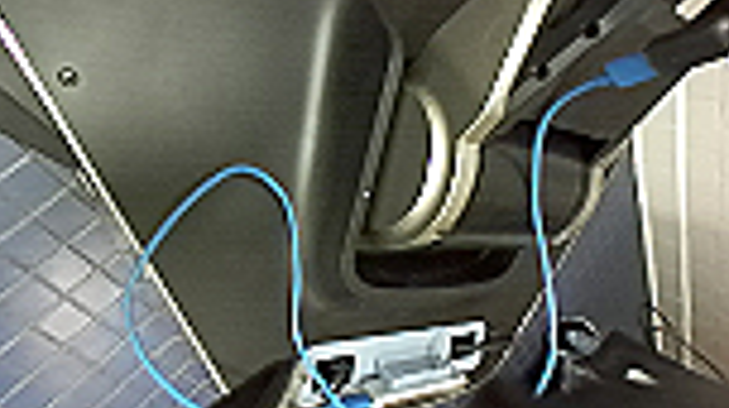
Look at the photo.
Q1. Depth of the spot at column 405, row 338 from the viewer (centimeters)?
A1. 39.2 centimeters

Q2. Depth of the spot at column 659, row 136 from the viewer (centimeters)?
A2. 115.6 centimeters

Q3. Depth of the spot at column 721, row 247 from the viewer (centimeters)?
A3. 125.0 centimeters

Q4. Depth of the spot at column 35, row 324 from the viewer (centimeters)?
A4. 52.0 centimeters

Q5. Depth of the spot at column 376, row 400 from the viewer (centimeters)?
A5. 34.6 centimeters

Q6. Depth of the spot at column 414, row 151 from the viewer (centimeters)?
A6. 27.4 centimeters

